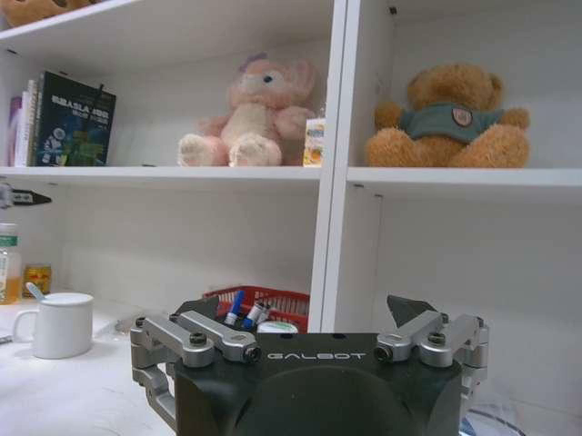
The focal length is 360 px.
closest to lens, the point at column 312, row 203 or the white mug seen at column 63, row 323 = The white mug seen at column 63, row 323
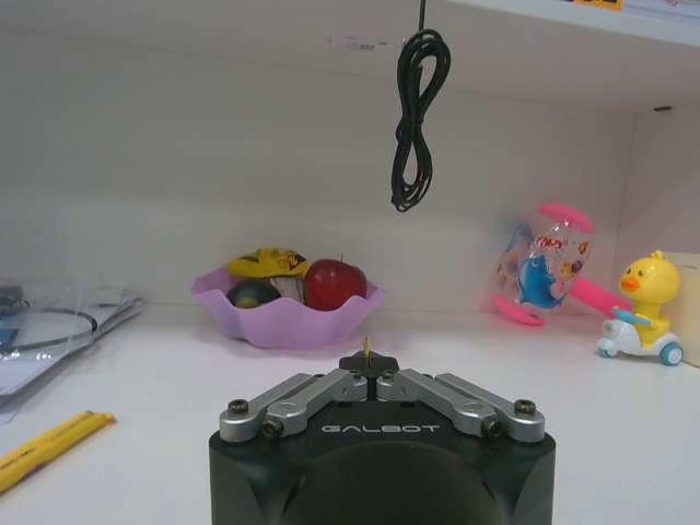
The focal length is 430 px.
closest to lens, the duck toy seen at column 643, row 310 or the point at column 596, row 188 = The duck toy seen at column 643, row 310
